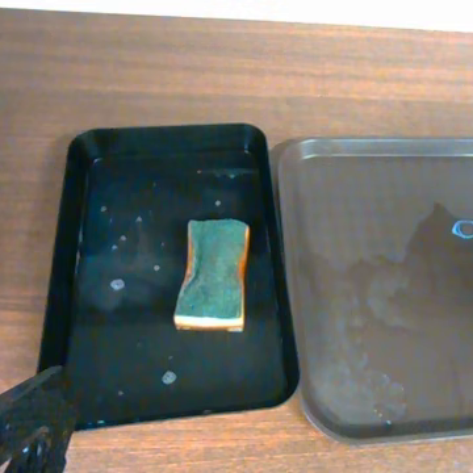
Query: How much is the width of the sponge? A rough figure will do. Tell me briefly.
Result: The sponge is roughly 0.05 m across.
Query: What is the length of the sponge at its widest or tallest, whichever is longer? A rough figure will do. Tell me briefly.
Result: The estimated length of the sponge is 0.10 m.
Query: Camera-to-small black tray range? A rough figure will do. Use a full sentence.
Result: The distance between the lens and the small black tray is 0.38 m.
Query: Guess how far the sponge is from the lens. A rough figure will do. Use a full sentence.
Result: The image puts the sponge at a depth of 0.35 m.
